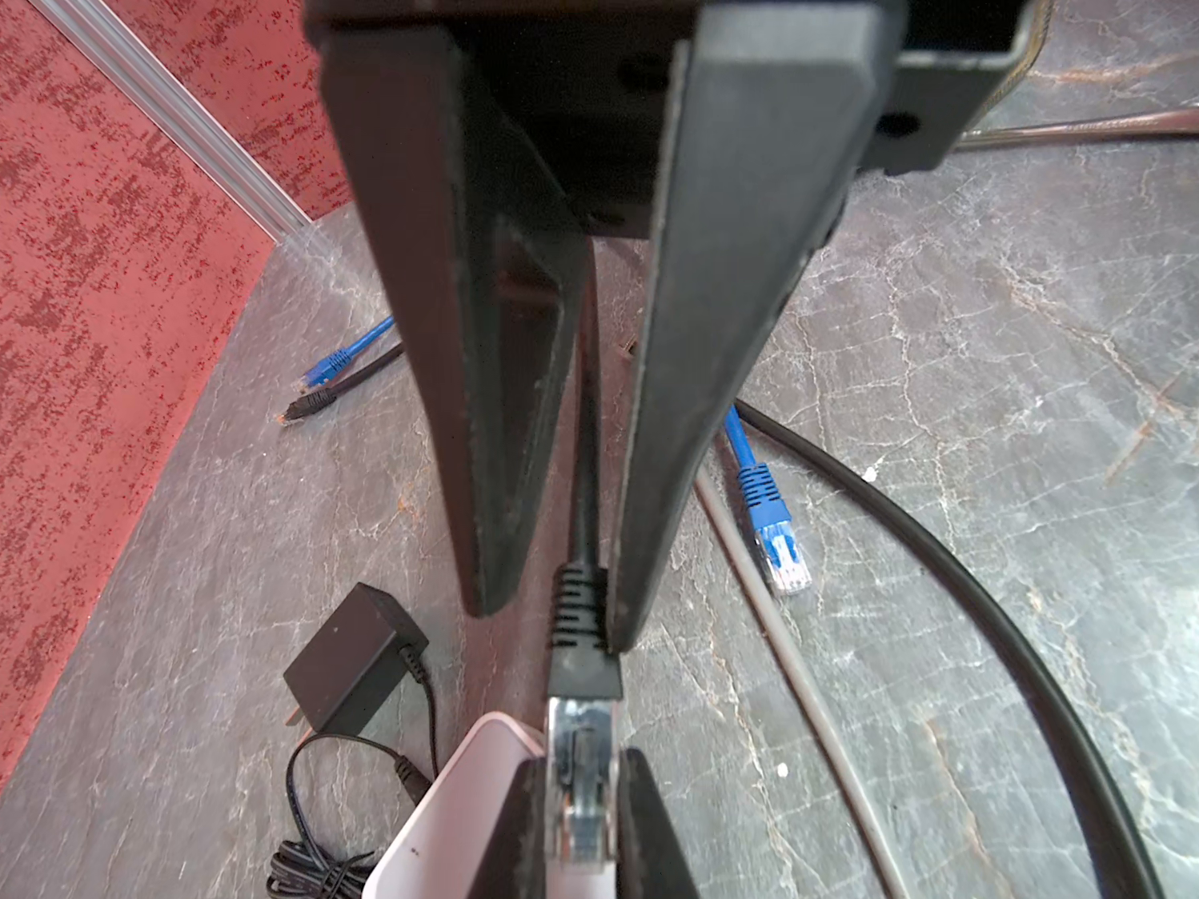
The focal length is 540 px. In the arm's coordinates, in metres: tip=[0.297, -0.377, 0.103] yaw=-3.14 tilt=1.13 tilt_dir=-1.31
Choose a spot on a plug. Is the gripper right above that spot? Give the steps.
Plug: pixel (582, 730)
Where the gripper would land: (719, 823)
Gap right in the picture ≈ 0.007 m (measured in the arm's xy plane; from this camera angle, the point appears left of the landing spot)
Gap up in the picture ≈ 0.006 m
Picture right, in the arm's axes = (cos(yaw), sin(yaw)) = (cos(-3.14), sin(-3.14)) = (-1.000, -0.002)
Picture up, in the arm's axes = (-sin(yaw), cos(yaw)) = (0.002, -1.000)
Move = gap right × picture right + gap up × picture up = 0.007 × (-1.000, -0.002) + 0.006 × (0.002, -1.000) = (-0.007, -0.006) m
Goal = tip + move = (0.297, -0.377) + (-0.007, -0.006) = (0.290, -0.383) m
Distance to move = √((-0.007)² + (-0.006)²) = 0.009 m
Lined up (within 0.02 m)? 0.009 < 0.02, so yes
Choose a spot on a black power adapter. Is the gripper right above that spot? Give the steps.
Black power adapter: pixel (350, 657)
Where the gripper would land: (719, 823)
Gap right in the picture ≈ -0.140 m
Gap up in the picture ≈ 0.059 m
Picture right, in the arm's axes = (cos(yaw), sin(yaw)) = (cos(-3.14), sin(-3.14)) = (-1.000, -0.002)
Picture up, in the arm's axes = (-sin(yaw), cos(yaw)) = (0.002, -1.000)
Move = gap right × picture right + gap up × picture up = -0.140 × (-1.000, -0.002) + 0.059 × (0.002, -1.000) = (0.140, -0.059) m
Goal = tip + move = (0.297, -0.377) + (0.140, -0.059) = (0.437, -0.436) m
Distance to move = √(0.140² + (-0.059)²) = 0.152 m
Lined up (within 0.02 m)? 0.152 ≥ 0.02, so no
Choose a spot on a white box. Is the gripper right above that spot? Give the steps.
White box: pixel (450, 838)
Where the gripper would land: (719, 823)
Gap right in the picture ≈ -0.080 m
Gap up in the picture ≈ -0.002 m
Picture right, in the arm's axes = (cos(yaw), sin(yaw)) = (cos(-3.14), sin(-3.14)) = (-1.000, -0.002)
Picture up, in the arm's axes = (-sin(yaw), cos(yaw)) = (0.002, -1.000)
Move = gap right × picture right + gap up × picture up = -0.080 × (-1.000, -0.002) + (-0.002) × (0.002, -1.000) = (0.080, 0.002) m
Goal = tip + move = (0.297, -0.377) + (0.080, 0.002) = (0.377, -0.375) m
Distance to move = √(0.080² + 0.002²) = 0.080 m
Lined up (within 0.02 m)? 0.080 ≥ 0.02, so no
